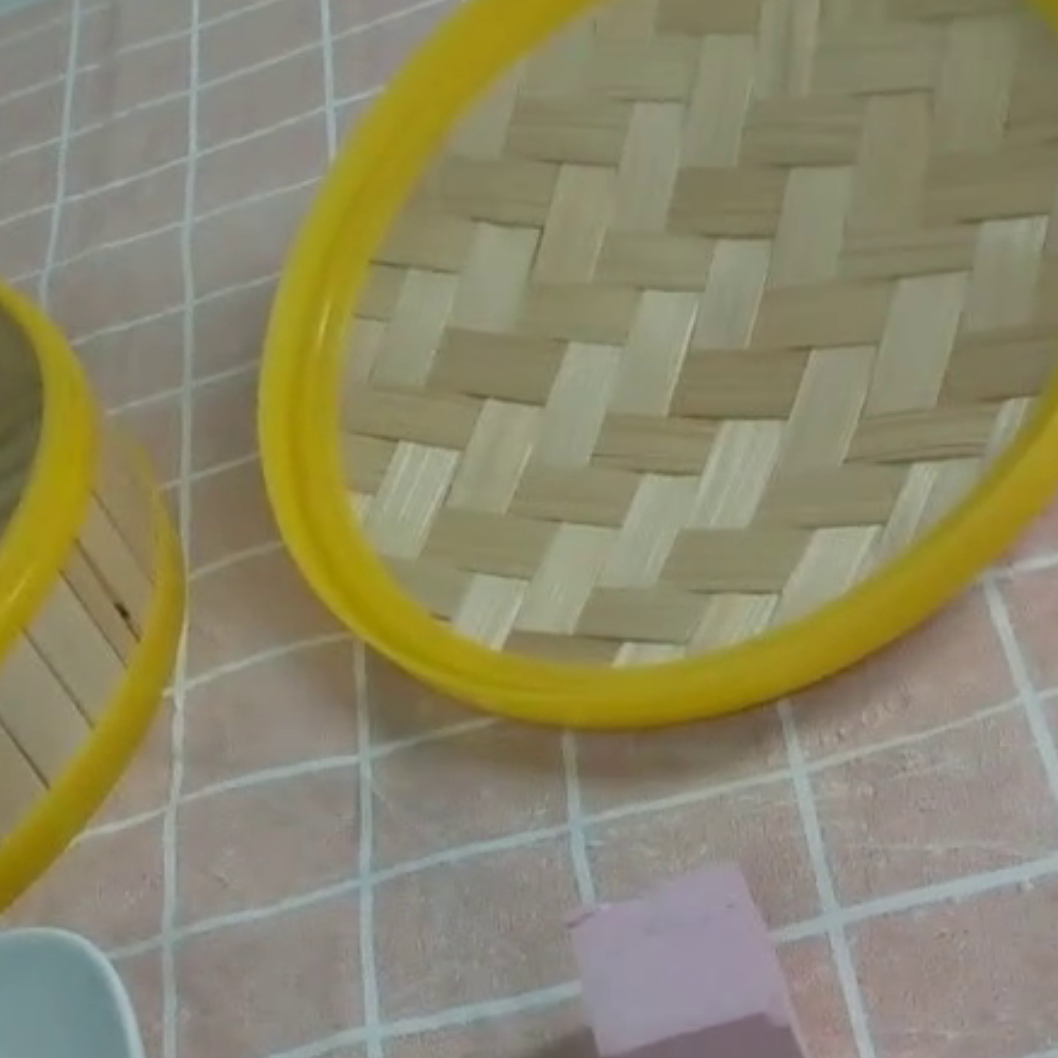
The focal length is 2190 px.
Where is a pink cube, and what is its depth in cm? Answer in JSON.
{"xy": [675, 952], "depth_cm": 39.8}
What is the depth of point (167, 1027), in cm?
47.7
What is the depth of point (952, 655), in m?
0.46
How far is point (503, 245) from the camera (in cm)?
56.5
